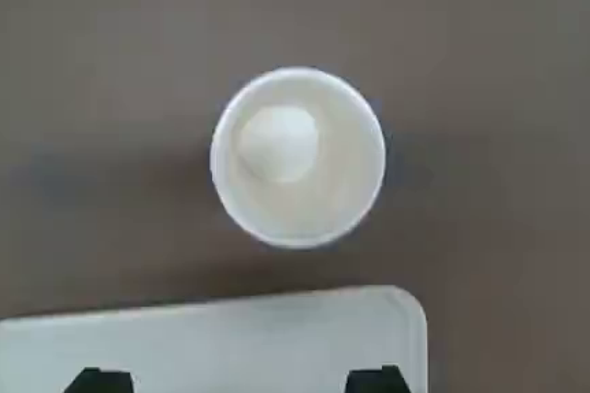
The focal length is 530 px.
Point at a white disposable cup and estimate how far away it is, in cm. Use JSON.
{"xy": [307, 211], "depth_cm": 27.6}
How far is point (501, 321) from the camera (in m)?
0.374
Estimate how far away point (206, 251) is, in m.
0.347
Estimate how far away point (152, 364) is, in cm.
35.5
